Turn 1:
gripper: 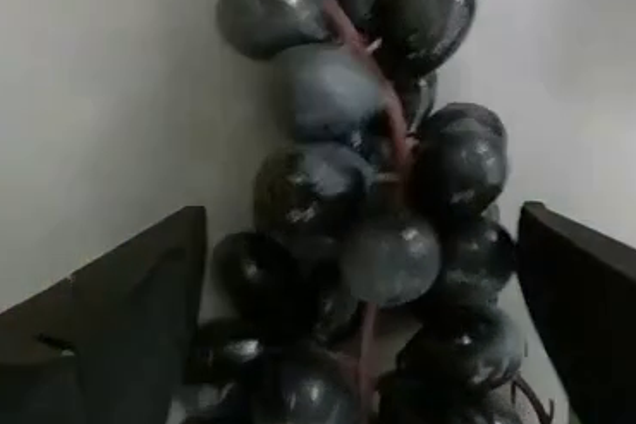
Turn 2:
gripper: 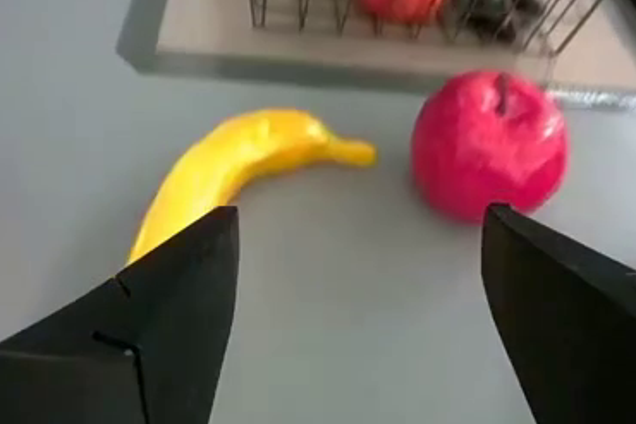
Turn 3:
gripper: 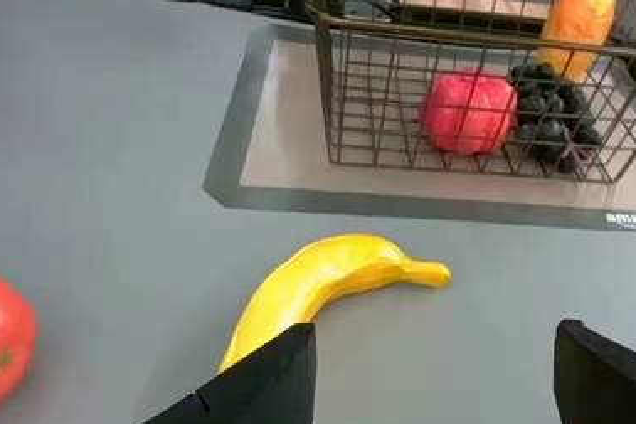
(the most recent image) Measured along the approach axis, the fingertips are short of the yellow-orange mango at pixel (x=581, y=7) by four hundred ten millimetres.
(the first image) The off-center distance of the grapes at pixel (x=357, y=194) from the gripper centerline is four millimetres to the left.
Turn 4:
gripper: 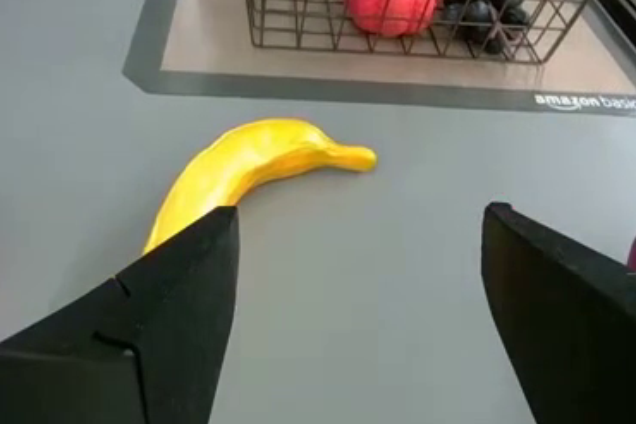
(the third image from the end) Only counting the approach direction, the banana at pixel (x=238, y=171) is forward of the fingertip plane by one hundred fifty-nine millimetres.
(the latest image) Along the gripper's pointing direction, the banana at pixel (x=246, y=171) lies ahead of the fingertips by one hundred seventy-four millimetres.
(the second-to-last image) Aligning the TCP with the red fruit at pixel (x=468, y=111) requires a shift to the right.
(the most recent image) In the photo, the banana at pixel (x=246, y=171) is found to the left of the gripper.
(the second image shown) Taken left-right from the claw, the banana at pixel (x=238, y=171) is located fifty-two millimetres to the left.
